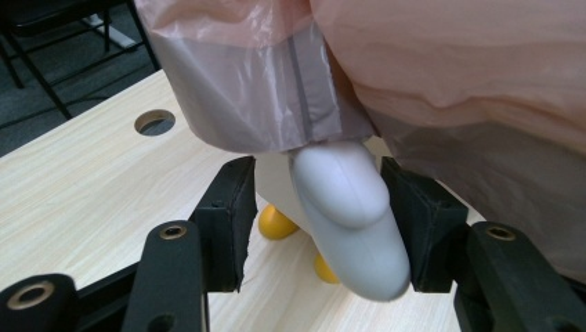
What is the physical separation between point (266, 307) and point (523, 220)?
224 mm

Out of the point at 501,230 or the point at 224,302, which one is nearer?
the point at 501,230

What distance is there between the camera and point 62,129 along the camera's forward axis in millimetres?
365

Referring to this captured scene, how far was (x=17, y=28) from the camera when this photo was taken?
92.1 centimetres

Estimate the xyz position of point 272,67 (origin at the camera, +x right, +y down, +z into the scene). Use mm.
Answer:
(-5, -25, 74)

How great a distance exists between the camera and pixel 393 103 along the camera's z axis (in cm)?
7.3

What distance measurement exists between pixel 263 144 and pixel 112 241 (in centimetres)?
27.1

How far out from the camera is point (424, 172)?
0.086 meters

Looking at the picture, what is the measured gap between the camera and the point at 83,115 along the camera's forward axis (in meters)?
0.383

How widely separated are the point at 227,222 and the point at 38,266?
11.36 inches

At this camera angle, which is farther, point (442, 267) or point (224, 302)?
point (224, 302)

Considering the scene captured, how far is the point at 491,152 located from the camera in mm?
68

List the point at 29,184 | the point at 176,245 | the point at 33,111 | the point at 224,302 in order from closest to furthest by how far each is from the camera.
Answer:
the point at 176,245
the point at 224,302
the point at 29,184
the point at 33,111

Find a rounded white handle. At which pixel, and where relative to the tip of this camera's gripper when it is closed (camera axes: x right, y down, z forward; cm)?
(348,213), offset (0.3, 0.3, -4.4)

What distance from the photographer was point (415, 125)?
7.3 centimetres

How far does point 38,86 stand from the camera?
1.348 m

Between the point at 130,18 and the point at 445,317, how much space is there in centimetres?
208.5

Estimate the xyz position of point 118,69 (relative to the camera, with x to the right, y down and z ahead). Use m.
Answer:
(-0.857, -0.473, 1.462)
